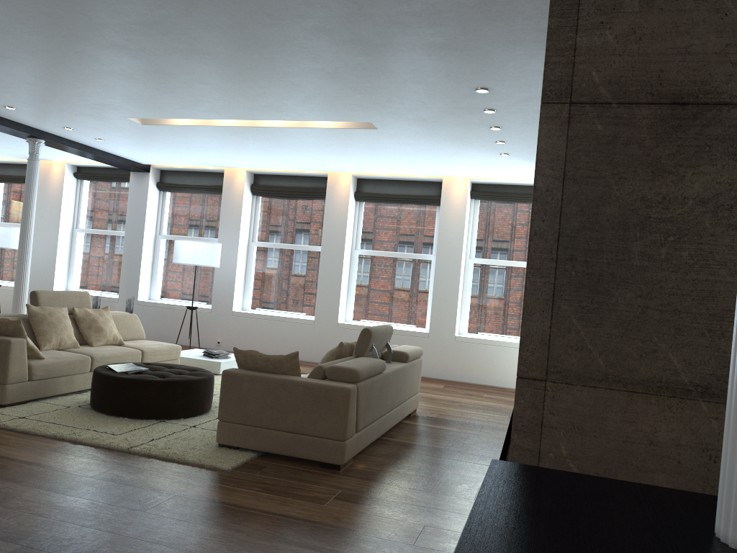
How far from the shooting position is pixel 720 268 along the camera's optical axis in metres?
2.15

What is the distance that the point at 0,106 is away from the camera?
748cm

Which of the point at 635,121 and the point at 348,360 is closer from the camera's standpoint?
the point at 635,121

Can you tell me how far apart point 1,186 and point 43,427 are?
30.9 ft

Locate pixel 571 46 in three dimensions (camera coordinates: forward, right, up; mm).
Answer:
(2318, 738, 835)

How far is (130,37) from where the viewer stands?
479 centimetres

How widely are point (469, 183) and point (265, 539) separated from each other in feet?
23.6

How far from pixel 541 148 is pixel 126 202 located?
416 inches

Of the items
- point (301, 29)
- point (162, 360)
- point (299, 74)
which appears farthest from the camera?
point (162, 360)

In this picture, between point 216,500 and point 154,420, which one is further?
point 154,420

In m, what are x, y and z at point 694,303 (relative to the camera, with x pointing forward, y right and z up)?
(2.17, 1.11, -0.09)

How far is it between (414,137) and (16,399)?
4.68 meters

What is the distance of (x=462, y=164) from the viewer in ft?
27.6

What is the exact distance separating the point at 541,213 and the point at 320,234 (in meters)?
8.31

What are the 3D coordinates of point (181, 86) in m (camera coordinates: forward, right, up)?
(5.98, -1.75, 1.78)

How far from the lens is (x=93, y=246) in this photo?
1172 cm

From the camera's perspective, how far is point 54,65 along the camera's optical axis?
18.6 ft

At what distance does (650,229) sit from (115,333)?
618 centimetres

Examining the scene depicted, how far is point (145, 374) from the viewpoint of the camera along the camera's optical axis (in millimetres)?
5578

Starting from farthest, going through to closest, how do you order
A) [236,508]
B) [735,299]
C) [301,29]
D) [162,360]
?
1. [162,360]
2. [301,29]
3. [236,508]
4. [735,299]

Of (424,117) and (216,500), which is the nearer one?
(216,500)

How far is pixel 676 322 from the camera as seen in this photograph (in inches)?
86.0

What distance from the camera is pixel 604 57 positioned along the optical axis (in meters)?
2.29
